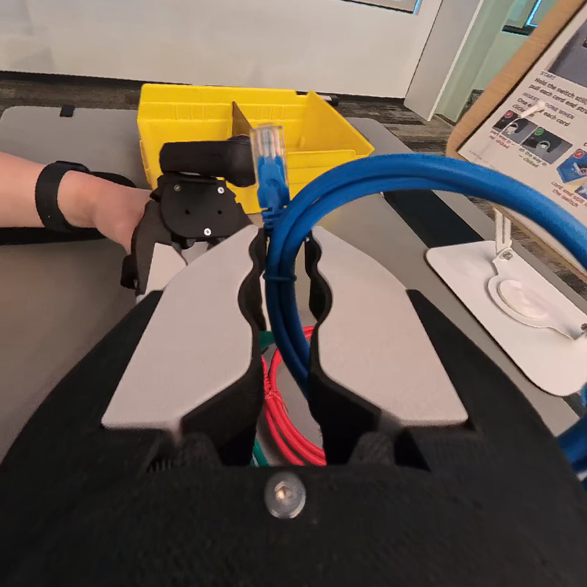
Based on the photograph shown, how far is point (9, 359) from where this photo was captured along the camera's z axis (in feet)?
0.985

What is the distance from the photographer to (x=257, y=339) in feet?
0.273

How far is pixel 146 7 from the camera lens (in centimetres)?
206.5

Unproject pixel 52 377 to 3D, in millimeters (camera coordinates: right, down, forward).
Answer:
(-198, 64, 298)

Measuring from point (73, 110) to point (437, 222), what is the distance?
662 mm

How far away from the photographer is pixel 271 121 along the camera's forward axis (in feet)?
1.907

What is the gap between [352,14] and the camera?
2546 mm

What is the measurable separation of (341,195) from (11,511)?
0.097 meters

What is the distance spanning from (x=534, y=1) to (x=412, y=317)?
4774mm

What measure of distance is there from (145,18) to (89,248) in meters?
2.601

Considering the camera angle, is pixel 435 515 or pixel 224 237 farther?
pixel 224 237

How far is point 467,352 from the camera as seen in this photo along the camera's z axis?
0.262ft

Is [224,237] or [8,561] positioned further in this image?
[224,237]

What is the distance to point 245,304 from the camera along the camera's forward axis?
9.4 centimetres

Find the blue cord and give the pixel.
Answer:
(460, 190)

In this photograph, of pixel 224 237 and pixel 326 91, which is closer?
pixel 224 237

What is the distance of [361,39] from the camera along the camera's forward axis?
272.0cm

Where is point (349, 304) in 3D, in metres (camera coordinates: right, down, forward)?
(0.015, 0.002, 0.092)
